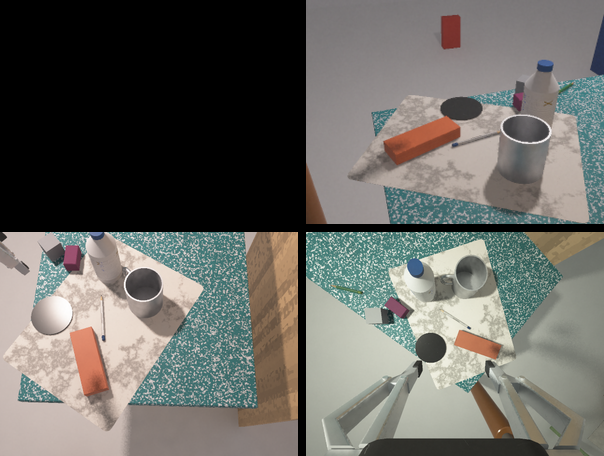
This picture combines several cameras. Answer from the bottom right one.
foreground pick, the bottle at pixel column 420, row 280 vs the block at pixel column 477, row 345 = bottle
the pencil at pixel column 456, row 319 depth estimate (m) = 0.42
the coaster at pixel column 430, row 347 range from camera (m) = 0.42
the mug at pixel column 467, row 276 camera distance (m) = 0.41
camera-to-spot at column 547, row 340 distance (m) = 1.33
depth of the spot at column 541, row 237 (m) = 0.54
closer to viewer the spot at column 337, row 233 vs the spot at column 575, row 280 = spot at column 337, row 233
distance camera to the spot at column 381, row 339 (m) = 1.13
